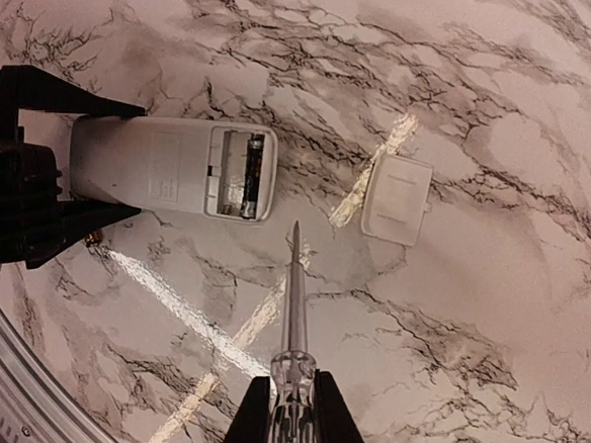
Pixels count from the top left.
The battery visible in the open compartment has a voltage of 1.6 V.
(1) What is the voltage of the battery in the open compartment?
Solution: 1.6 V
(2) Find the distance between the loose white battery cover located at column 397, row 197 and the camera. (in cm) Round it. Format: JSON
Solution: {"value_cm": 19}
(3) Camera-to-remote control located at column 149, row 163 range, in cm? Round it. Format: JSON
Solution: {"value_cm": 18}
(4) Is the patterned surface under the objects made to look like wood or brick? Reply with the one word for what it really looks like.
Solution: Marble
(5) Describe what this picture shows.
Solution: Black grippers hold a pale handheld device with an open compartment and a clear-handled screwdriver-like tool over a marble-patterned surface, with a detached cover lying nearby.
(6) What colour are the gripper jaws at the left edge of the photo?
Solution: Black
